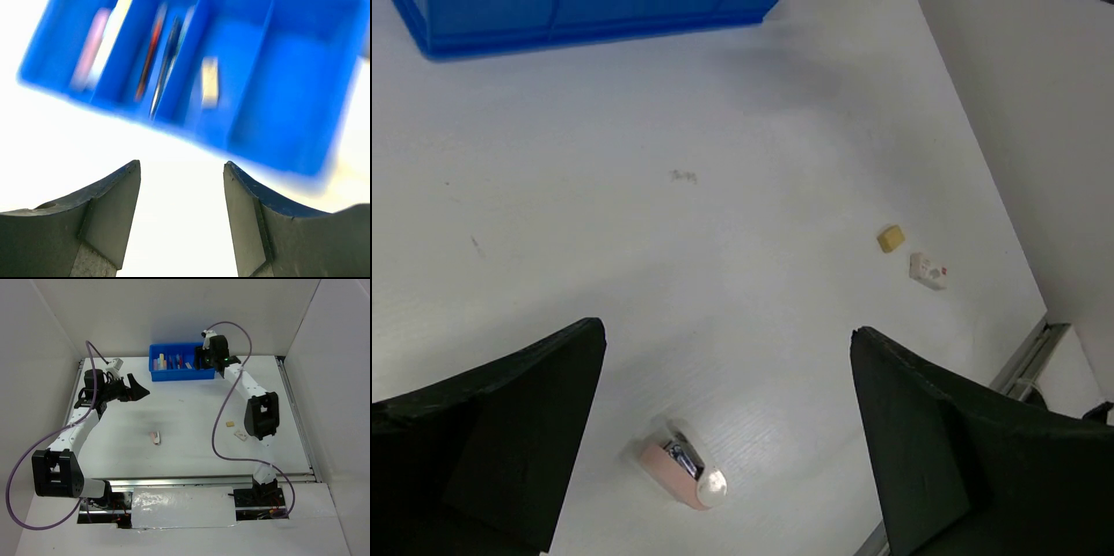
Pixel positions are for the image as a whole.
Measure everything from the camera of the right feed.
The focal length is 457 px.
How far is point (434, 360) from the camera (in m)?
0.274
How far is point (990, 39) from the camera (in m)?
0.711
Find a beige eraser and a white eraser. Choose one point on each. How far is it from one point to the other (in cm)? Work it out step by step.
Beige eraser: at (892, 238), depth: about 53.2 cm
White eraser: at (928, 271), depth: about 55.5 cm
Offset across the image: about 6.4 cm
Depth offset = 55.5 - 53.2 = 2.3 cm
Total distance = sqrt(offset across the image^2 + depth offset^2) = sqrt(6.4^2 + 2.3^2) = 6.8 cm
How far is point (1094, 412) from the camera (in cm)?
53.8
